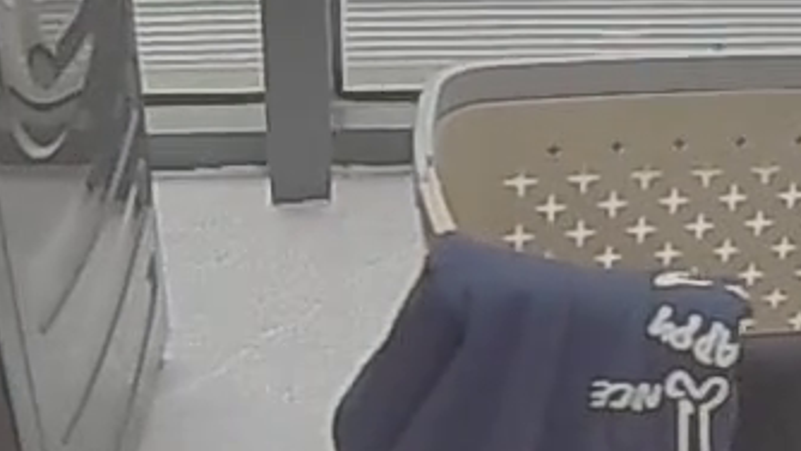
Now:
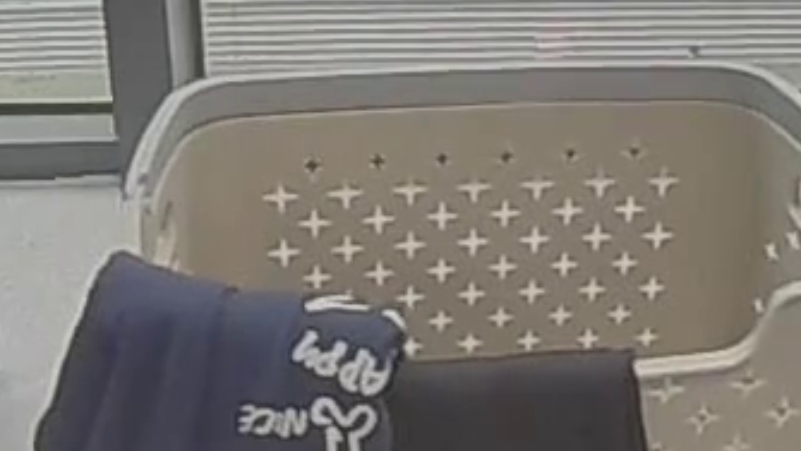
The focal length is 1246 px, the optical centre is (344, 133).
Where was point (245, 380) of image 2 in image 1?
[601, 355]
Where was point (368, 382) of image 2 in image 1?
[721, 355]
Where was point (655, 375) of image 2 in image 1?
out of view
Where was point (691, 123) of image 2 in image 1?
out of view
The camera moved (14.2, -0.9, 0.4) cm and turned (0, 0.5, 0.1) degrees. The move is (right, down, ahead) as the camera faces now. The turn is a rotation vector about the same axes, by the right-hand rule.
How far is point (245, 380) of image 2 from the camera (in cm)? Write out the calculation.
Same point in image 1: (601, 355)
Lens distortion: small
Corrected for the turn = (601, 355) rotated by (0, -0.5, -0.1) degrees = (590, 354)
Shift in x = 590 − 245 = 345 px
Pixels from centre = 590 − 344 = 246 px
Depth = (focal length × move right − pixels from centre × move ahead) / shift = (1246 × 14.2 − 246 × 0.4) / 345 = (17693.2 − 98.4) / 345 = 17594.8 / 345 = 51.0 cm
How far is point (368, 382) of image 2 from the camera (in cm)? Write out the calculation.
Same point in image 1: (721, 355)
Lens distortion: too large to triangulate
Depth ≈ 49.8 cm
